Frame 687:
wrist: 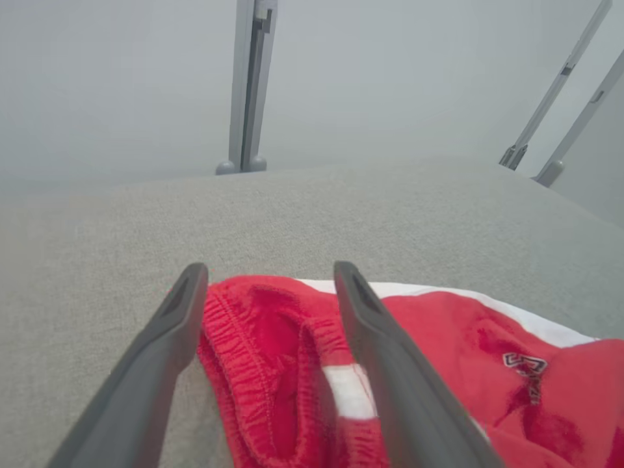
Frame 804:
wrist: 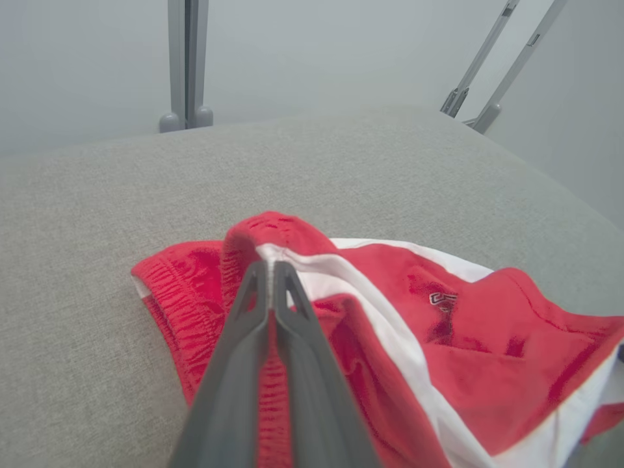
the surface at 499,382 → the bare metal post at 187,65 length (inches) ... 25.5
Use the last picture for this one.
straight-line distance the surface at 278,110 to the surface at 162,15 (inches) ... 12.9
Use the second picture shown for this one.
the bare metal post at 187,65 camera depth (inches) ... 22.6
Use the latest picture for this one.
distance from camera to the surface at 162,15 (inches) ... 19.0
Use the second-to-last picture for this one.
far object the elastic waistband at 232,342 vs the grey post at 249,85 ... grey post
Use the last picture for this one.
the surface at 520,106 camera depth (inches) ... 41.8
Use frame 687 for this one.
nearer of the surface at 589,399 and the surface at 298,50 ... surface at 589,399
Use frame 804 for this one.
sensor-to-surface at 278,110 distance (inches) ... 30.3
